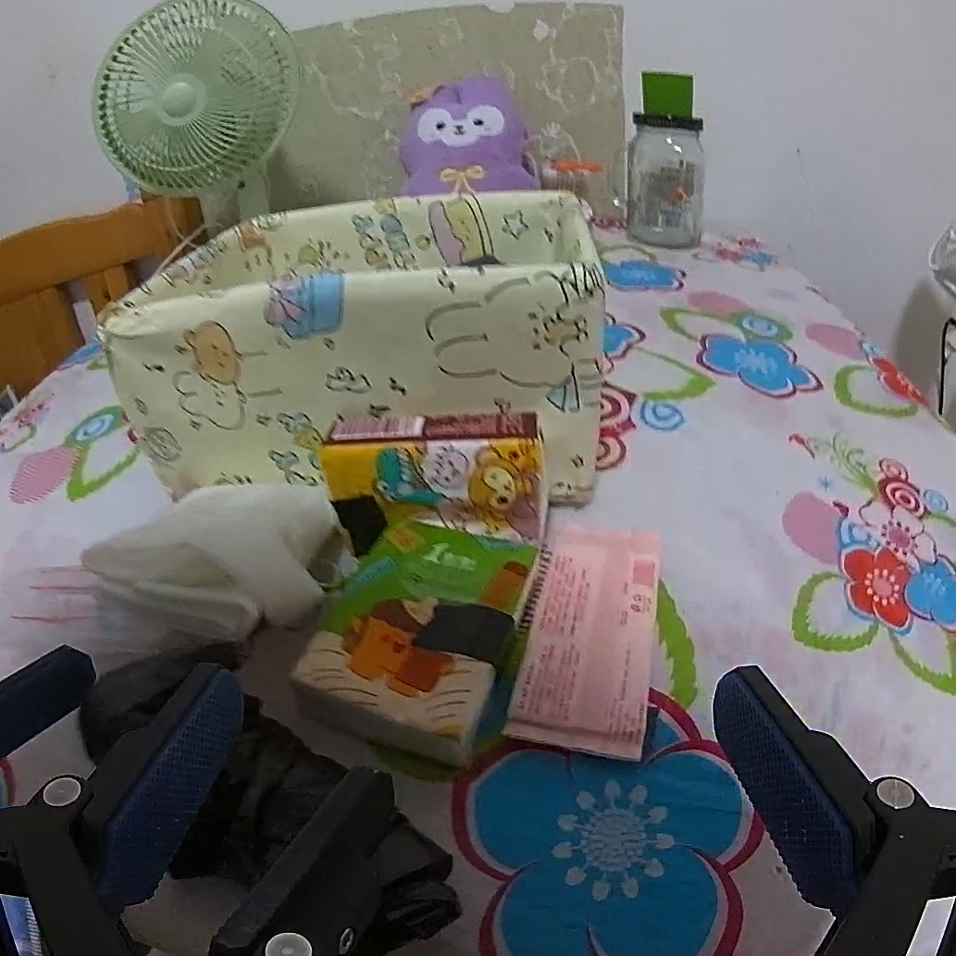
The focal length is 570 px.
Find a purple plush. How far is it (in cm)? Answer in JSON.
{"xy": [468, 138], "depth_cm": 49.3}
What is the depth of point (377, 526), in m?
0.202
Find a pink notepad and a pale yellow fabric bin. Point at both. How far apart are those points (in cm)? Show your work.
Pink notepad: pixel (591, 631), depth ≈ 17.0 cm
Pale yellow fabric bin: pixel (370, 353), depth ≈ 18.5 cm
Gap in the image plane ≈ 11.4 cm
Depth gap = 18.5 - 17.0 = 1.5 cm
Straight-line distance = √(gap in the image plane² + depth gap²) = √(11.4² + 1.5²) = 11.5 cm
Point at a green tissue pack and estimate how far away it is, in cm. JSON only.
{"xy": [426, 642], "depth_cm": 15.4}
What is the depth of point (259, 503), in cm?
18.5
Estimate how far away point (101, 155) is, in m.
0.569
